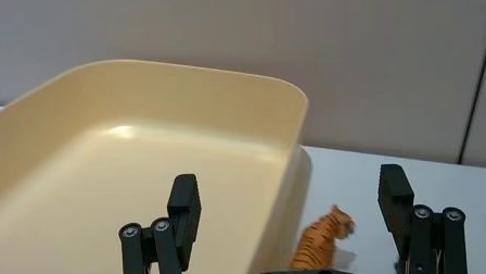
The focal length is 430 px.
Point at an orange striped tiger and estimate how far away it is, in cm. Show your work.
Pixel: (315, 251)
Endpoints: (304, 232), (335, 250)
Apparent size = √((335 - 304)² + (250 - 232)²) = 36 px
Real size ≈ 2.4 cm
Depth = focal length · real size / apparent size = 430 · 2.4 / 36 = 28.7 cm
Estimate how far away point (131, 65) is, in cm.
45.4
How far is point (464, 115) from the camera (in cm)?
41.5
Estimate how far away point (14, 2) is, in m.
0.453
